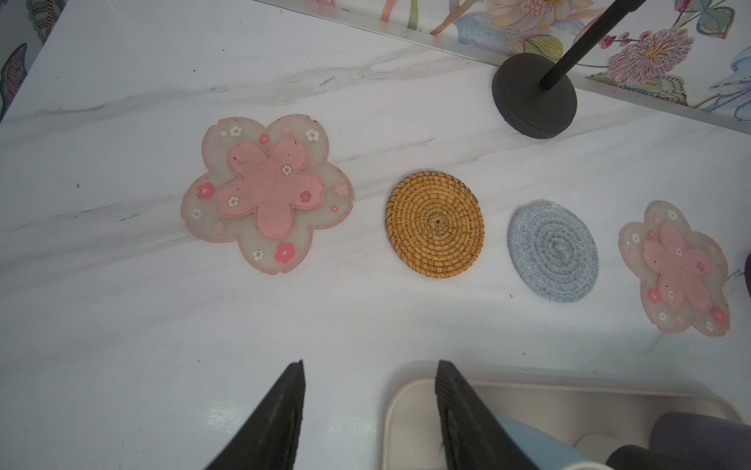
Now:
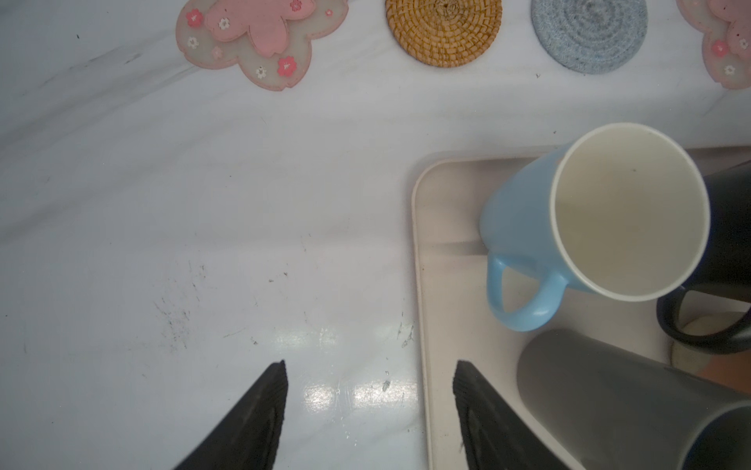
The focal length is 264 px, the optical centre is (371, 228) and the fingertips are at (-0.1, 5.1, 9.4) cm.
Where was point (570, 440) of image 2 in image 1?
out of view
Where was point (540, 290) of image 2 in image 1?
out of view
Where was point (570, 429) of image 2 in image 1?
out of view
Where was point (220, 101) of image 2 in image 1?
[209, 276]
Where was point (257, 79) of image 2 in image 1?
[253, 260]
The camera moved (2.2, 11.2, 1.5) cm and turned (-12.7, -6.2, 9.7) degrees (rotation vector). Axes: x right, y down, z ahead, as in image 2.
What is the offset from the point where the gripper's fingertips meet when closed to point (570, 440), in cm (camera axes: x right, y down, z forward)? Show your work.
Match in image 1: out of view, so can't triangulate
Depth ≈ 16.9 cm
Right of the camera ≈ 12.8 cm
Down from the camera ≈ 12.7 cm
From the fingertips = (right, down, depth) − fingertips = (12.8, 12.7, 16.9) − (-0.1, 5.1, 9.4) = (12.9, 7.6, 7.5) cm
Between the fingers? no
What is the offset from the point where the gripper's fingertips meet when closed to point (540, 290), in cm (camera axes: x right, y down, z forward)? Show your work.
Match in image 1: out of view, so can't triangulate
Depth ≈ 13.8 cm
Right of the camera ≈ 8.9 cm
Down from the camera ≈ 3.0 cm
From the fingertips = (right, down, depth) − fingertips = (8.9, 3.0, 13.8) − (-0.1, 5.1, 9.4) = (9.0, -2.1, 4.4) cm
Between the fingers? no
